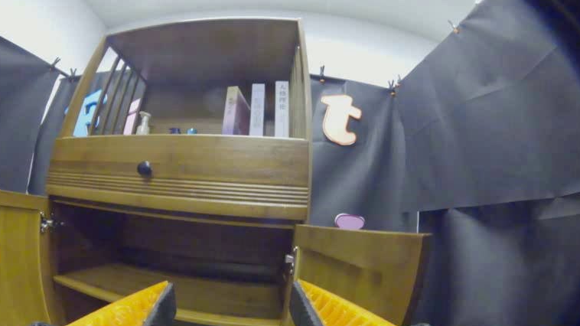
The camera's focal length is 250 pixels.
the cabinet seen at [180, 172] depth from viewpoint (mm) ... 363
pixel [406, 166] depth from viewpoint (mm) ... 1101
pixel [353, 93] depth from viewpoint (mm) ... 1272
